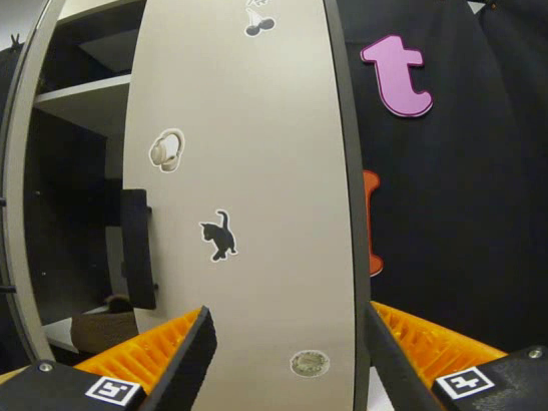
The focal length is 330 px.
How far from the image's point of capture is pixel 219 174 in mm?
328

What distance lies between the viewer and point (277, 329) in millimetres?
320

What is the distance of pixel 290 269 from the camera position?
0.318 meters

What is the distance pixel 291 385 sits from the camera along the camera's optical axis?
1.051 ft

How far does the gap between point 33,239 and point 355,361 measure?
0.520m

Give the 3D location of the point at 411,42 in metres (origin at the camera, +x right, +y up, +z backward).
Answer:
(0.385, 0.497, -0.718)

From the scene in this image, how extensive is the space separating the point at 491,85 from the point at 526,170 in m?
0.281

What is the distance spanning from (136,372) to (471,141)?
841 mm

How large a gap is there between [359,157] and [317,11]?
215 mm

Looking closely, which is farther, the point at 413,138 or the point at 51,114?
the point at 413,138

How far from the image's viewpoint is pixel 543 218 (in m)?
0.602

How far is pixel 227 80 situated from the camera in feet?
1.084

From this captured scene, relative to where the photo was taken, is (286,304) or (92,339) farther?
(92,339)

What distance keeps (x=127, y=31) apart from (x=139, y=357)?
1.986 ft

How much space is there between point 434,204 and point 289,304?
1.810 ft

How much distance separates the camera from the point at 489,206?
0.674 m

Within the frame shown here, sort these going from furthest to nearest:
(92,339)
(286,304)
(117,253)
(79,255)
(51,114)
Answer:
1. (117,253)
2. (79,255)
3. (51,114)
4. (92,339)
5. (286,304)

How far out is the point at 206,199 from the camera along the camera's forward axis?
32.9cm

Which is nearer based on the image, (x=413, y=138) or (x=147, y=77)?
(x=147, y=77)

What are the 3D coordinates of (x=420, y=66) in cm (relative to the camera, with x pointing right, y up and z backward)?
(39.4, 40.7, -71.4)

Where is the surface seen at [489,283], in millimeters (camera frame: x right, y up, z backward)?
(540, -251, -666)

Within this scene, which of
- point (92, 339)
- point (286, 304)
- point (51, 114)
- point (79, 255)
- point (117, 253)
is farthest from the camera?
point (117, 253)

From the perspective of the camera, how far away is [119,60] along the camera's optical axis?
0.585m
